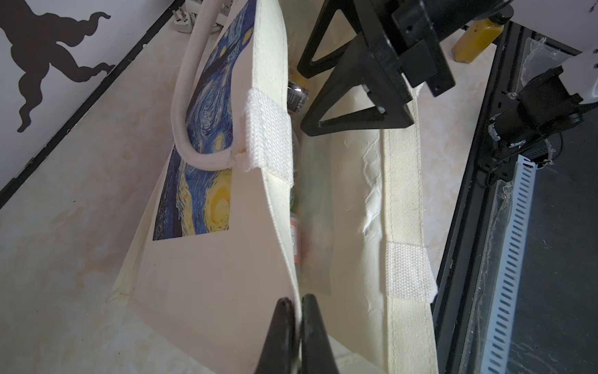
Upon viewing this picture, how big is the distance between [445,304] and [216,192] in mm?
421

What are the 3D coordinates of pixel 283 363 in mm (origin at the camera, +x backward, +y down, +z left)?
(-64, 46, 4)

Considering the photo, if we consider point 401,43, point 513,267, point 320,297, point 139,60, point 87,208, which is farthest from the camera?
point 139,60

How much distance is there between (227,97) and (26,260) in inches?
17.80

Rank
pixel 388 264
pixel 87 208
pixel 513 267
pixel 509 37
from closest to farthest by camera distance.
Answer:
pixel 388 264
pixel 87 208
pixel 513 267
pixel 509 37

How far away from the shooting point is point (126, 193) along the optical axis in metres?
0.38

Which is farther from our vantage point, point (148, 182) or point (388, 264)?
point (148, 182)

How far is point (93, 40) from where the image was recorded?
419 mm

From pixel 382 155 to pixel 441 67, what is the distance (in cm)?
9.3

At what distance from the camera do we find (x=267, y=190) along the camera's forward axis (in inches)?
4.22

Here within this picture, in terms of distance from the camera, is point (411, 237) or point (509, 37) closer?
point (411, 237)

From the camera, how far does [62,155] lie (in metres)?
0.39

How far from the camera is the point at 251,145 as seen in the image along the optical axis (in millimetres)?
105

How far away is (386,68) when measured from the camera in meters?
0.13

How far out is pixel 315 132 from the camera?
186mm

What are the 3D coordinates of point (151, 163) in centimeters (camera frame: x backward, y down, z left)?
(-40.0, -4.0, 26.4)

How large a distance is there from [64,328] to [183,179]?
1.119 feet

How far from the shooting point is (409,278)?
19.8cm

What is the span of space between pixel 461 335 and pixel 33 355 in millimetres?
630

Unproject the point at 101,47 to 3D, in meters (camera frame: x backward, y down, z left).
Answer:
(-0.434, -0.258, 0.391)

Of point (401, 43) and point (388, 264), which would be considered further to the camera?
point (388, 264)

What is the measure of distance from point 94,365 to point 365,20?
19.45 inches

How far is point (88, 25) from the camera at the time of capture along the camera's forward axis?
40.4cm
